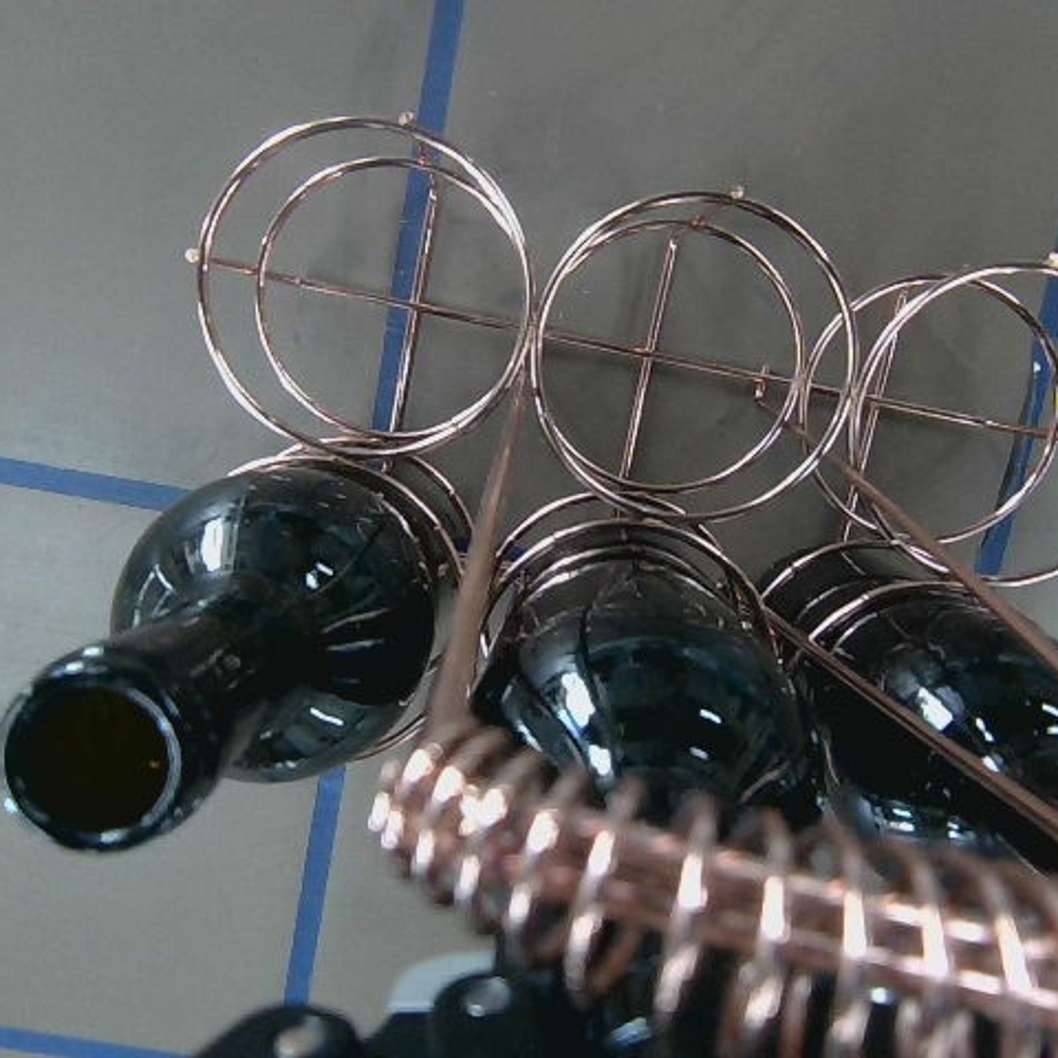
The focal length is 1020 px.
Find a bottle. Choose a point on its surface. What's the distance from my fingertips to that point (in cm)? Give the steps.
Where the fingertips would meet: at (657, 905), depth ~ 16.0 cm
Bottle: at (263, 655), depth ~ 17.1 cm
Ahead = object depth - fingertip depth = 17.1 - 16.0 = 1.1 cm
Right of the fingertips ~ -6.6 cm
Down from the fingertips ~ -3.8 cm
Distance = sqrt(ahead**2 + right**2 + down**2) = sqrt(1.1**2 + (-6.6)**2 + (-3.8)**2) = 7.7 cm
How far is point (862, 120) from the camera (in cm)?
36.5
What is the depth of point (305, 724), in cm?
21.8
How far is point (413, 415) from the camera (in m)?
0.380
